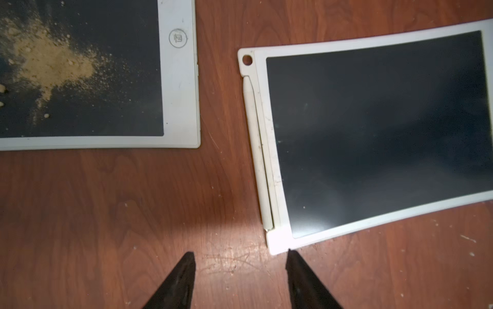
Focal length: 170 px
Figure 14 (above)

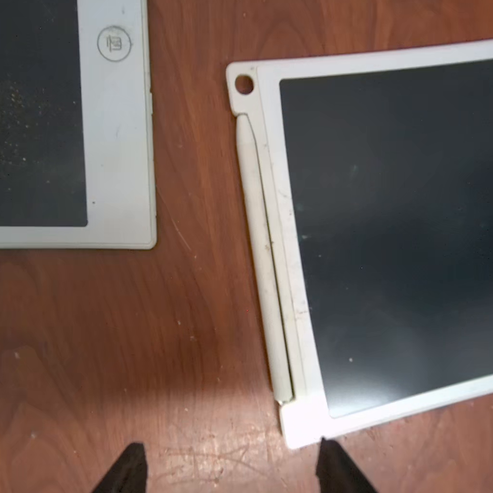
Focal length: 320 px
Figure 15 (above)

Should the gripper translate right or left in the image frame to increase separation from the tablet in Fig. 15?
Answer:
left
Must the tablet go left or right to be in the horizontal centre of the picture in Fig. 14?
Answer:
left
